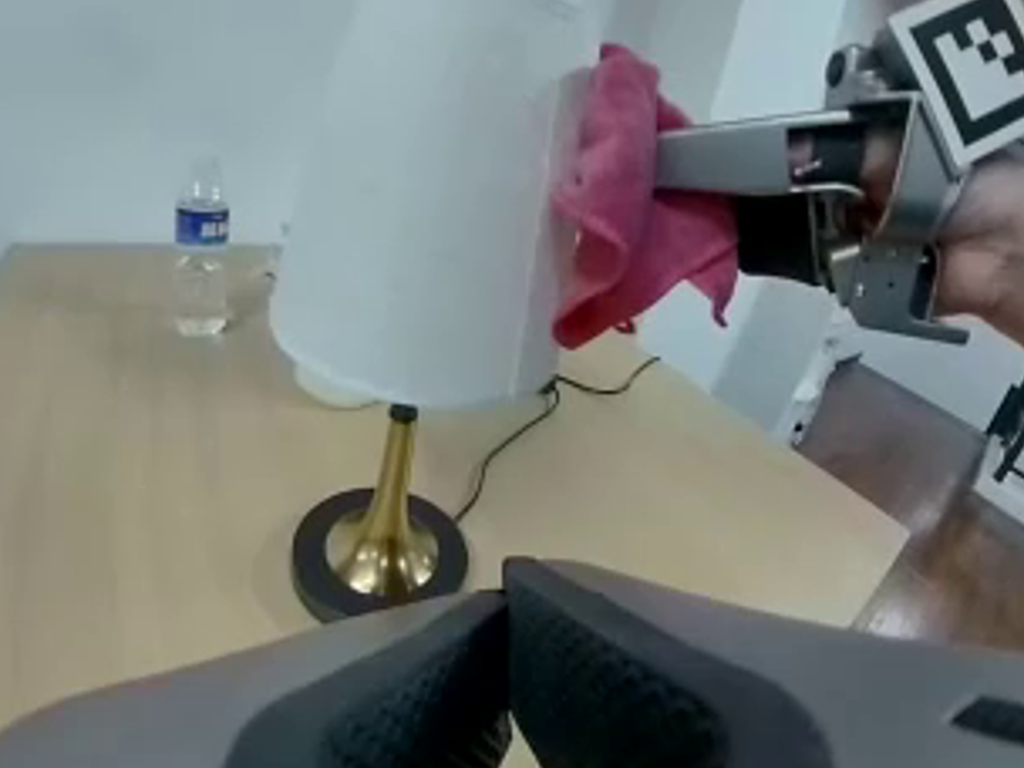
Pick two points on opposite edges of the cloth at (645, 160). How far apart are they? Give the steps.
True span ~ 11.6 cm
Edges: (645, 62), (645, 311)
Span in pixels = 311 - 62 = 249 px
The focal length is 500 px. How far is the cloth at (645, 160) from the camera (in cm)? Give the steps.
Distance from the camera = focal length * true span / span in pixels = 500 * 11.6 / 249 = 23.3 cm
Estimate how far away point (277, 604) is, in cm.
30.4
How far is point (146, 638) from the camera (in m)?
0.248
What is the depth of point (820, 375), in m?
1.701
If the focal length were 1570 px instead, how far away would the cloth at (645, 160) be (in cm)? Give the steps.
Distance from the camera = focal length * true span / span in pixels = 1570 * 11.6 / 249 = 73.1 cm
